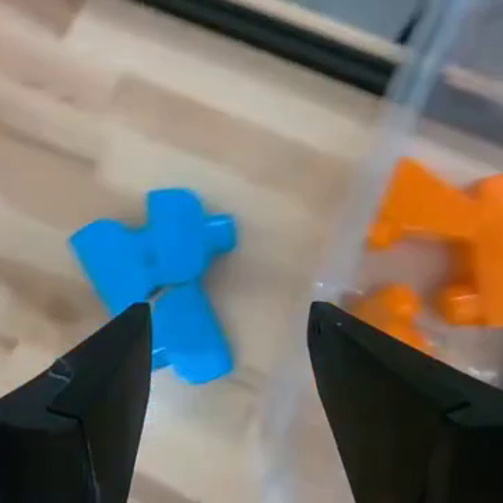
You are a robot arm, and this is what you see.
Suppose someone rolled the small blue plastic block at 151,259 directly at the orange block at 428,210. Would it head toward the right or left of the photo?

right

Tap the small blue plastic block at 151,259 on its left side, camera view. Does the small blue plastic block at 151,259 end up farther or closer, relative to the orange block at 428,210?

closer

